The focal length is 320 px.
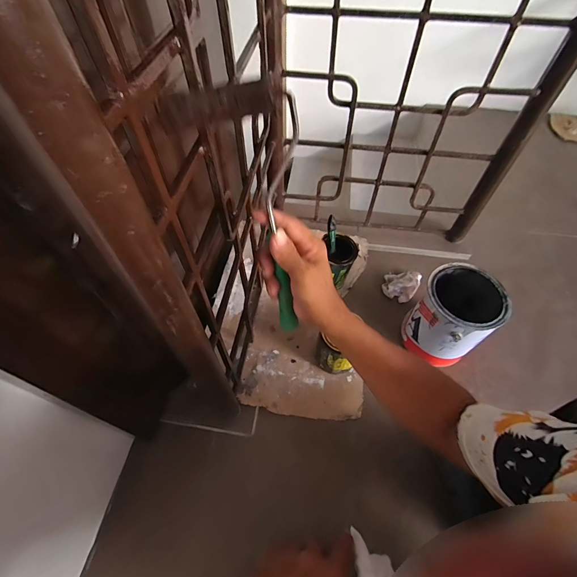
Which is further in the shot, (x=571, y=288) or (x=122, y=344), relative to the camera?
(x=571, y=288)

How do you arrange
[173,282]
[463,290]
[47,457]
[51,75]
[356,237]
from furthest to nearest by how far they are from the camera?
[356,237] → [463,290] → [47,457] → [173,282] → [51,75]

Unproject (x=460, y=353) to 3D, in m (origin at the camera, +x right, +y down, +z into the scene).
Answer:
(0.399, 0.151, 0.755)

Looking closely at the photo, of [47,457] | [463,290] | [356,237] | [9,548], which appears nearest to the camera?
[9,548]

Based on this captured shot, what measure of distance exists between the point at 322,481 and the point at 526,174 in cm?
125.8

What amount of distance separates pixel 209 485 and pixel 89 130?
0.736 m

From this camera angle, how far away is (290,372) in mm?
796

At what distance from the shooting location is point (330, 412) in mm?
750

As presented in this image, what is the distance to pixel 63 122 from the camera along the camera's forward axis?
0.156 m

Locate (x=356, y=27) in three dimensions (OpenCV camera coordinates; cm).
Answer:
(13.2, -50.7, 63.1)

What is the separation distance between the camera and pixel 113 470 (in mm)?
635

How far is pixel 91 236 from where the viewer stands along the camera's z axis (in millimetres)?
220

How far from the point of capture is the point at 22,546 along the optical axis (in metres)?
0.454

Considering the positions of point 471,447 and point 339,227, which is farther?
point 339,227

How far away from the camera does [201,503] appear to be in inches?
26.78

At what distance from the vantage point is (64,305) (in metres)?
0.616

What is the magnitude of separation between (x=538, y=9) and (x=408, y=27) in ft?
3.855

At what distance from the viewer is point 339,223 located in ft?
3.520

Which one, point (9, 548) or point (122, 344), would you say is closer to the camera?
point (9, 548)

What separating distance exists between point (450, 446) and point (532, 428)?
12.1 centimetres

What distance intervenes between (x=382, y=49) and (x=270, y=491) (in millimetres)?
950

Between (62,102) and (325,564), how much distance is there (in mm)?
379

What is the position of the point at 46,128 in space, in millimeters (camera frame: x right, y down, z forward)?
(-114, -76, 154)
